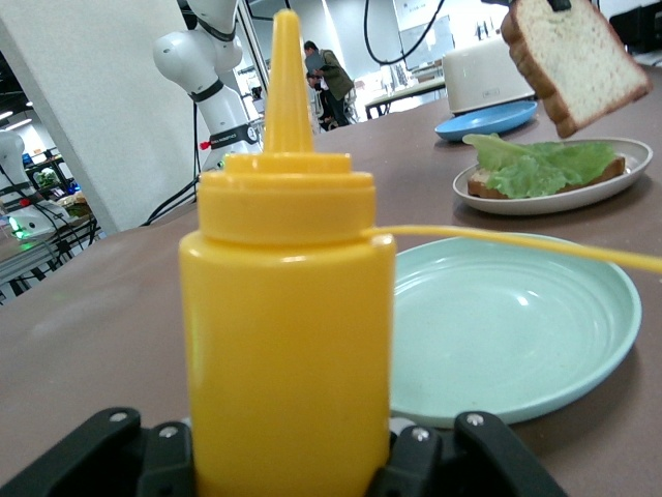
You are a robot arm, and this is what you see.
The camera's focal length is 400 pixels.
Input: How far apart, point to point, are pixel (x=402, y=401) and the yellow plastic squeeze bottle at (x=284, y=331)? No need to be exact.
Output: They're about 6 inches apart.
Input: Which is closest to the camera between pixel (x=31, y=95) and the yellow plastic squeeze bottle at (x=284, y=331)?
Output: That's the yellow plastic squeeze bottle at (x=284, y=331).
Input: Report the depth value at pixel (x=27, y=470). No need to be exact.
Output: 3 inches, roughly.
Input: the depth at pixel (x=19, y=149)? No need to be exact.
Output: I'd say 57 inches.
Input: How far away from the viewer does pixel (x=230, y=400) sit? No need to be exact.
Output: Maybe 3 inches.
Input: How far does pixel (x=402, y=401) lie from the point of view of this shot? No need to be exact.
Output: Looks like 9 inches.
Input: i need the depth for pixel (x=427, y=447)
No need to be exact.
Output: Roughly 4 inches.
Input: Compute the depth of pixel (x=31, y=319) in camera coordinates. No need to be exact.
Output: The camera is 23 inches from pixel (x=31, y=319).
